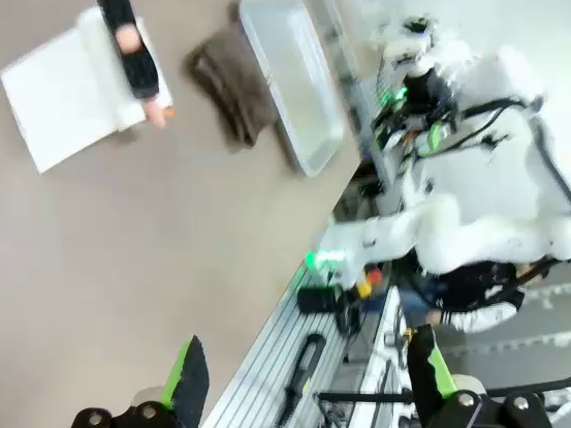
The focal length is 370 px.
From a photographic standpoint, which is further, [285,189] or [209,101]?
[285,189]

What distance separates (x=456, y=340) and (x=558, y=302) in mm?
1122

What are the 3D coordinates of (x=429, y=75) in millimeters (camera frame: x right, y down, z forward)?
(236, -227, 558)

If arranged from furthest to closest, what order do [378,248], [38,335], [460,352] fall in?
1. [460,352]
2. [378,248]
3. [38,335]

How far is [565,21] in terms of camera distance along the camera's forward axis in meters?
2.44

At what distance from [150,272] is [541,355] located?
3344mm

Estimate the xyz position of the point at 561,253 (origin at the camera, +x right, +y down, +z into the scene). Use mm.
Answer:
(655, 90, 715)

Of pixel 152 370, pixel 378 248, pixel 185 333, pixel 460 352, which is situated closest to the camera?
pixel 152 370

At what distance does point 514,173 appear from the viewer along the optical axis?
3.17 metres

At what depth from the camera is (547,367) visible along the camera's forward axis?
2.38 metres

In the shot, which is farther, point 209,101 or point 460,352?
point 460,352

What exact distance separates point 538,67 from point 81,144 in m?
3.83

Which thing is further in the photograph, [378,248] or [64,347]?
[378,248]

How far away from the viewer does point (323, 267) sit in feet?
3.28

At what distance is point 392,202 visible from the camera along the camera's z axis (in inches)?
90.90

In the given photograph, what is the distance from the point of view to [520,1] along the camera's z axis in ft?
8.43

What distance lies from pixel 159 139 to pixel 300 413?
28.07 inches

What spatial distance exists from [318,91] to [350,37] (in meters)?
1.28

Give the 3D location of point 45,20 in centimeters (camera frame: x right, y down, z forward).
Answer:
(-24.5, -20.2, 29.3)

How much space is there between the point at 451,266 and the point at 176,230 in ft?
2.18

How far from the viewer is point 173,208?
1.412ft

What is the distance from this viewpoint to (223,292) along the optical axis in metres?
0.48

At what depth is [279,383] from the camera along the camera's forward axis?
0.78 m
